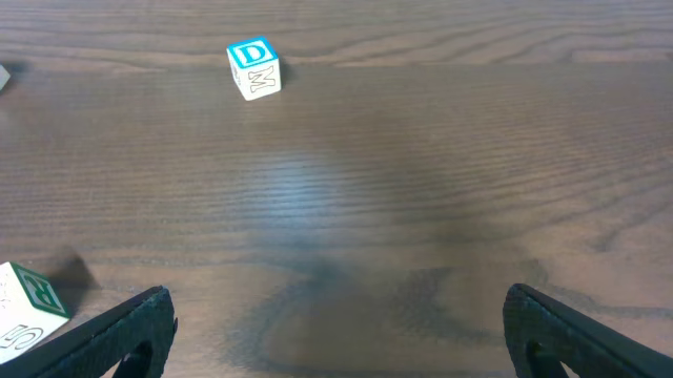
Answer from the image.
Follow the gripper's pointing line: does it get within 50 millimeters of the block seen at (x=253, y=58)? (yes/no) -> No.
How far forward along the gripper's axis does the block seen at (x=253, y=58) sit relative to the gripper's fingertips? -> 188 millimeters forward.
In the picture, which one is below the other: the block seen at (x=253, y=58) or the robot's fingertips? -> The robot's fingertips.
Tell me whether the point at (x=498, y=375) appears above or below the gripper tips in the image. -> Below.
